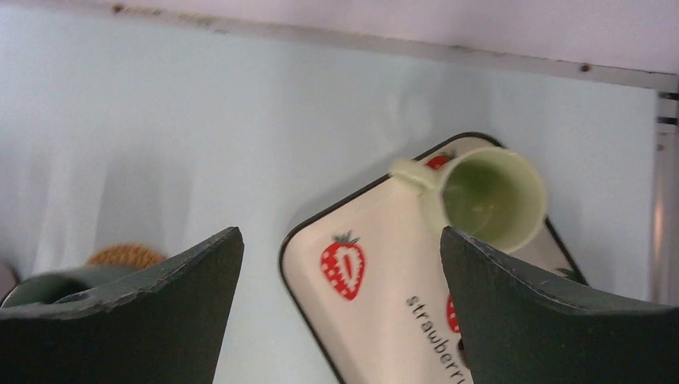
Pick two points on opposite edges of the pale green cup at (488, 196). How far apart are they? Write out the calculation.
Actual span ~ 13.0 cm
Edges: (390, 172), (545, 211)
Span in the image = sqrt((545 - 390)**2 + (211 - 172)**2) = 160 px
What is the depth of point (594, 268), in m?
0.36
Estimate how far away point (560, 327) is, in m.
0.07
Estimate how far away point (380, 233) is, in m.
0.36
